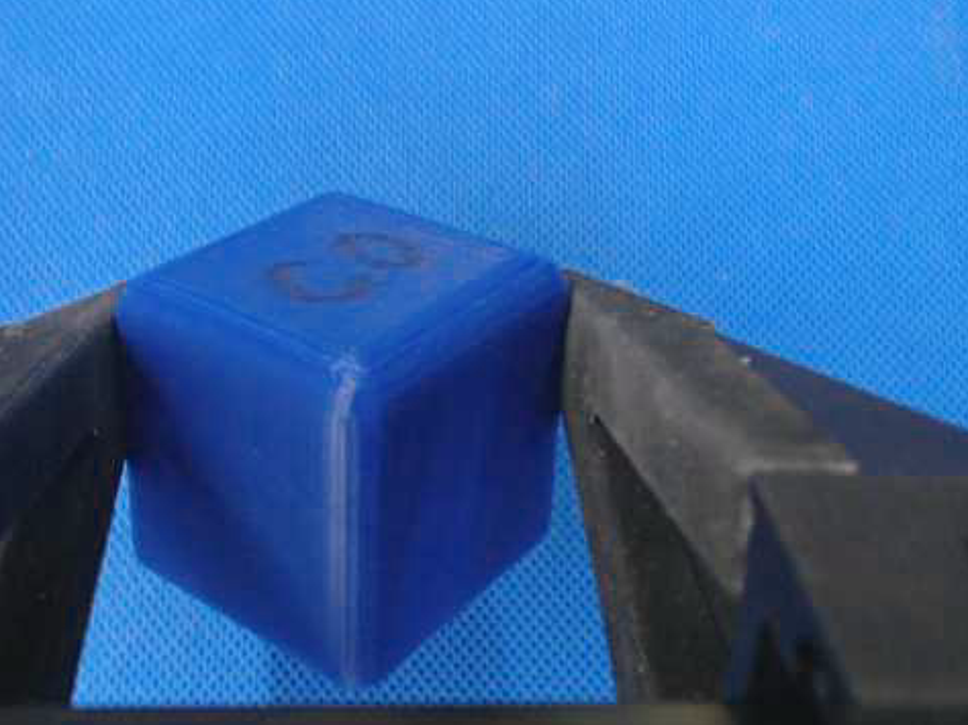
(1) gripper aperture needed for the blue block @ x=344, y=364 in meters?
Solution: 0.047
